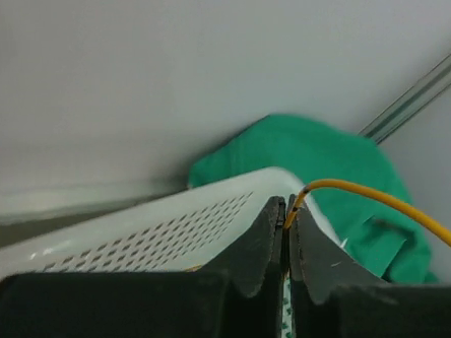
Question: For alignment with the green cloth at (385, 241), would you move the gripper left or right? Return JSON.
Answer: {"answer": "right"}

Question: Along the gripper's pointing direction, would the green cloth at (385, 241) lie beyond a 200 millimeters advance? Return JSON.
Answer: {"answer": false}

